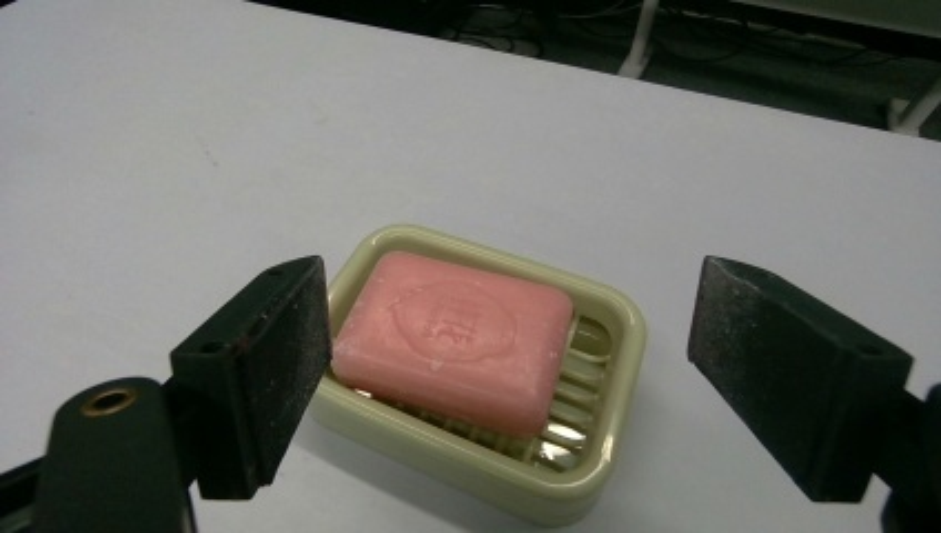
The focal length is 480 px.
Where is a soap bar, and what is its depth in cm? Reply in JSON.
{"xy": [451, 338], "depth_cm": 16.4}
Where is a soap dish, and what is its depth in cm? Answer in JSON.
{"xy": [540, 474], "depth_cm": 14.9}
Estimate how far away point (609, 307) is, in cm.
18.7
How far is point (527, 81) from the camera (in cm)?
33.6
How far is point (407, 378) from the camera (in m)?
0.159
